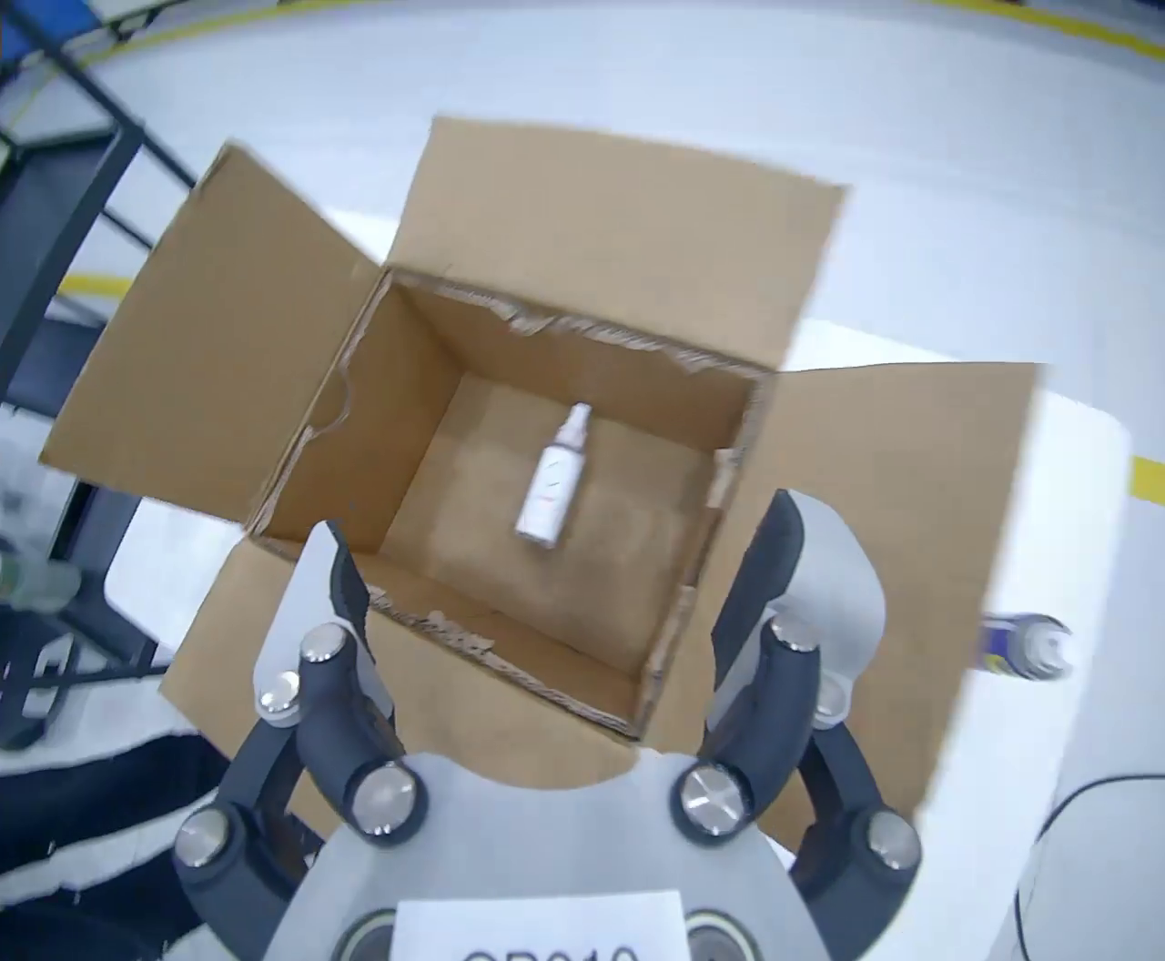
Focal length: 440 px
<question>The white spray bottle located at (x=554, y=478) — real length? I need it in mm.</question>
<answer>I'd guess 138 millimetres.</answer>
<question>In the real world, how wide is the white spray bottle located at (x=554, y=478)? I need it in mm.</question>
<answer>About 42 millimetres.</answer>
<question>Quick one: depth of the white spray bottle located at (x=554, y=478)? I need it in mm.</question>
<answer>406 millimetres from the camera.</answer>
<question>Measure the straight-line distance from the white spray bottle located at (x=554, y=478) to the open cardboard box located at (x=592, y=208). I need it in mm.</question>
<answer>It's about 220 millimetres.</answer>
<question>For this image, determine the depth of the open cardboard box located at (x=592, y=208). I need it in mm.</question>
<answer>About 297 millimetres from the camera.</answer>
